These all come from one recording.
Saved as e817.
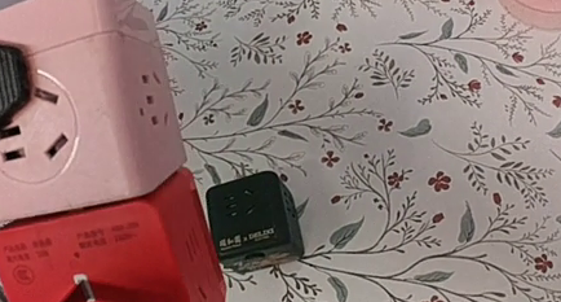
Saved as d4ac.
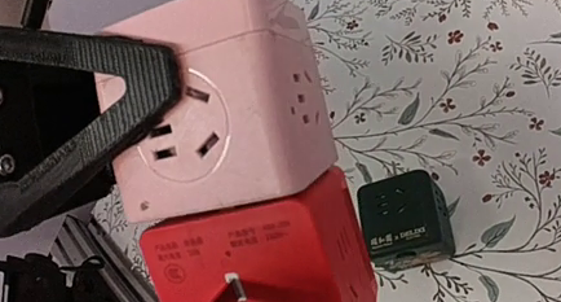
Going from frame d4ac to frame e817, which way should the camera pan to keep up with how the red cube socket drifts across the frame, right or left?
left
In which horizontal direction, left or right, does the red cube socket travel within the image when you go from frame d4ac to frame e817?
left
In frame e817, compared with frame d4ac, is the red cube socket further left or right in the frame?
left
